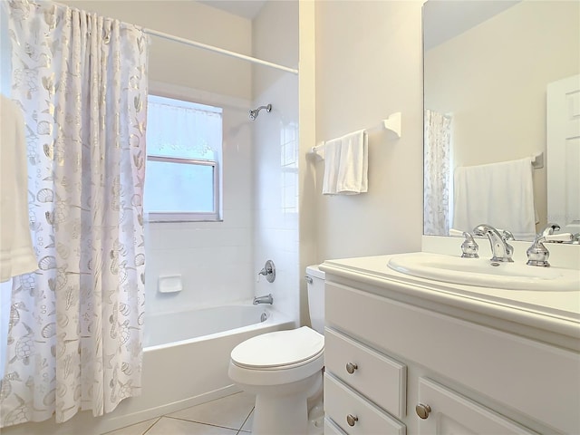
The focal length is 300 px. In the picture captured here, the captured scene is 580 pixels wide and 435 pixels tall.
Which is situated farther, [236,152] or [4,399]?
[236,152]

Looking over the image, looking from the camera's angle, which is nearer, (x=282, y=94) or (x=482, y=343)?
(x=482, y=343)

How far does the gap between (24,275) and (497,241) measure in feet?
5.77

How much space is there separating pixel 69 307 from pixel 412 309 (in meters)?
1.36

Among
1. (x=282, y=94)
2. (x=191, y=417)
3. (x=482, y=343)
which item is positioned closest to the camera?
(x=482, y=343)

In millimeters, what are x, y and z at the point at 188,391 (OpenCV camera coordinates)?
(-546, 939, 1611)

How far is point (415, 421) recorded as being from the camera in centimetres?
70

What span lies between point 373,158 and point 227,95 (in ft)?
4.93

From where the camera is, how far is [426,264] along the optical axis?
0.98 meters

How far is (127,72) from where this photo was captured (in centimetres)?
144

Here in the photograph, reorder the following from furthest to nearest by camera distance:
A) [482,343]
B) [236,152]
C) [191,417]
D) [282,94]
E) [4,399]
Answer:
[236,152] → [282,94] → [191,417] → [4,399] → [482,343]

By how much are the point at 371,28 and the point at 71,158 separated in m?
1.53

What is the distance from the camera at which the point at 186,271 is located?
225cm

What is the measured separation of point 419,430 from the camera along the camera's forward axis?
0.68m

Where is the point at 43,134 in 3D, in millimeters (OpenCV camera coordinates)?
(-1030, -346, 1242)

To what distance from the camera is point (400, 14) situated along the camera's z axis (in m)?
1.34

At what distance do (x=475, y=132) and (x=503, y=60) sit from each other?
24 centimetres

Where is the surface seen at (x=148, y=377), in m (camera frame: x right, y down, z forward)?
(-0.73, 0.82, 1.52)

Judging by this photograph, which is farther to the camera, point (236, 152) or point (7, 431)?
point (236, 152)

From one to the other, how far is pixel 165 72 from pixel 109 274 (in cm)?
157

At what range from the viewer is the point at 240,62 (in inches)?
98.5

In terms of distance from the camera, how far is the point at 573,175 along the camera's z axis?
844 millimetres

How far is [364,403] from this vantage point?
82cm
